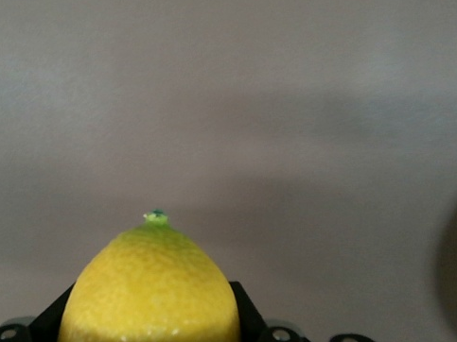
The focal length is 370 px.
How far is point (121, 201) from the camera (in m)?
0.29
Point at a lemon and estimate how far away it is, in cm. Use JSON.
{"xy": [149, 323], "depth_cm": 10.6}
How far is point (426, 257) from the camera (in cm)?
29.1
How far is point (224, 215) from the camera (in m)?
0.29
